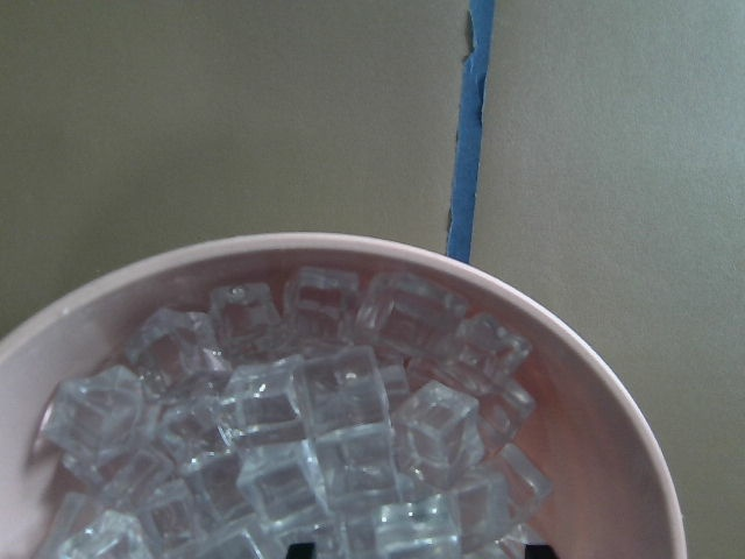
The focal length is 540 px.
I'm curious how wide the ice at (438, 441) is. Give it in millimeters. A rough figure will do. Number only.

27

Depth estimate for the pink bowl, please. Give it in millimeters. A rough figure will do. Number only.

162

